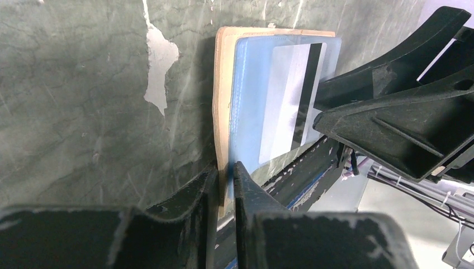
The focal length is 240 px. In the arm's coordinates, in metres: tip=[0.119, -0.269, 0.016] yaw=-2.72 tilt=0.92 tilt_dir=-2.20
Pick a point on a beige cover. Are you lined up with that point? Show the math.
Beige cover: pixel (224, 84)
Spot straight below the gripper: (212, 157)
Gap right in the image ~ -0.007 m (as if seen from straight overhead; perspective puts the point's pixel right of the landing spot)
Gap up in the image ~ 0.053 m
Image right, in the arm's axes = (cos(yaw), sin(yaw)) = (cos(-2.72), sin(-2.72)) = (-0.912, -0.409)
Image up, in the arm's axes = (-sin(yaw), cos(yaw)) = (0.409, -0.912)
Move = gap right * image right + gap up * image up = -0.007 * (-0.912, -0.409) + 0.053 * (0.409, -0.912) = (0.028, -0.045) m
New position = tip + move = (0.119, -0.269) + (0.028, -0.045) = (0.147, -0.314) m
Length of the move = sqrt(0.028**2 + (-0.045)**2) = 0.053 m
Lined up (within 0.02 m)? 0.053 >= 0.02, so no
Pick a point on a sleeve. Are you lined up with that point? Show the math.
Sleeve: pixel (290, 101)
Spot straight below the gripper: (212, 157)
Gap right in the image ~ 0.058 m
Gap up in the image ~ 0.028 m
Image right, in the arm's axes = (cos(yaw), sin(yaw)) = (cos(-2.72), sin(-2.72)) = (-0.912, -0.409)
Image up, in the arm's axes = (-sin(yaw), cos(yaw)) = (0.409, -0.912)
Move = gap right * image right + gap up * image up = 0.058 * (-0.912, -0.409) + 0.028 * (0.409, -0.912) = (-0.041, -0.049) m
New position = tip + move = (0.119, -0.269) + (-0.041, -0.049) = (0.078, -0.318) m
Length of the move = sqrt((-0.041)**2 + (-0.049)**2) = 0.064 m
Lined up (within 0.02 m)? 0.064 >= 0.02, so no
